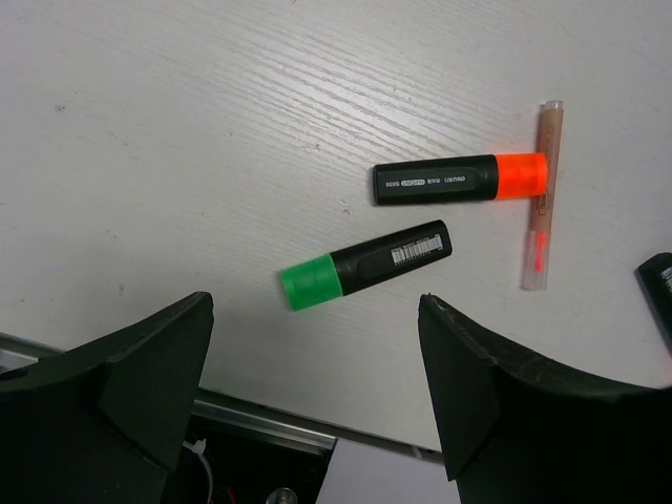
1. Give me the direct distance from the spot at 625,193 to the spot at 601,96.
(A) 31 mm (B) 66 mm
(B) 66 mm
2. the depth at the green highlighter at 369,263?
(A) 242 mm (B) 113 mm (C) 52 mm
(A) 242 mm
3. Is the spot at 625,193 located more distant from the camera compared to the spot at 155,420?
(A) Yes (B) No
(A) Yes
4. Quick one: depth of the spot at 399,89?
(A) 613 mm (B) 155 mm (C) 387 mm (D) 245 mm
(D) 245 mm
5. the depth at the spot at 542,116?
(A) 256 mm (B) 386 mm
(A) 256 mm
6. How far back from the lens is the spot at 485,46?
(A) 247 mm (B) 121 mm (C) 59 mm (D) 29 mm
(A) 247 mm
7. What's the range from the camera to the spot at 601,96?
(A) 567 mm (B) 261 mm
(B) 261 mm
8. i need the depth for the spot at 334,156
(A) 72 mm (B) 39 mm (C) 133 mm (D) 246 mm
(D) 246 mm
